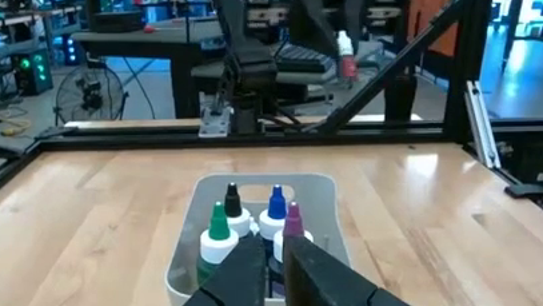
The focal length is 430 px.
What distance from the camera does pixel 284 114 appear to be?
2.678 feet

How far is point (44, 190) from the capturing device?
0.598 m

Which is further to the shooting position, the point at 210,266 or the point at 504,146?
the point at 504,146

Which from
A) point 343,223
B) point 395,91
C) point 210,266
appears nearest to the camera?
point 210,266

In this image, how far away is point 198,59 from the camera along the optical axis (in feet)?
3.707

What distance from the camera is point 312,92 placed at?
40.22 inches

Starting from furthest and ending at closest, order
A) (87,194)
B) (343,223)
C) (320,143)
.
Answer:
1. (320,143)
2. (87,194)
3. (343,223)

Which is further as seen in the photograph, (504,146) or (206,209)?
(504,146)

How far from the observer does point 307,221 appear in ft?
1.485

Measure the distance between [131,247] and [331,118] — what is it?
0.448 metres

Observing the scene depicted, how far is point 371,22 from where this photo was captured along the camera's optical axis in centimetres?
51.0

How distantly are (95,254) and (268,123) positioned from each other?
1.442 ft

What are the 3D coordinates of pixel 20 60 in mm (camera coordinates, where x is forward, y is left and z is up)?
(4139, 2520, 930)

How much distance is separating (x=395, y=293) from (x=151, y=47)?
0.963 meters

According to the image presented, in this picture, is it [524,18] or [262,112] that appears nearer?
[262,112]

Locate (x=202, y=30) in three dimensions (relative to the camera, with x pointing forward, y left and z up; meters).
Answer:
(1.226, 0.199, 0.347)

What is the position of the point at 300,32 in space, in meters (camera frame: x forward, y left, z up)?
(0.474, -0.030, 0.128)

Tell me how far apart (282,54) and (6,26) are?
391.3 centimetres

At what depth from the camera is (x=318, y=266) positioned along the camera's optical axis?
85mm

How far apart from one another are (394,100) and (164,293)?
621 mm

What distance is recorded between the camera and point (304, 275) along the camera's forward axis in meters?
0.084

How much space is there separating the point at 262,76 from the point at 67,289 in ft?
1.485

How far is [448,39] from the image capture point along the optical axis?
85.0 cm
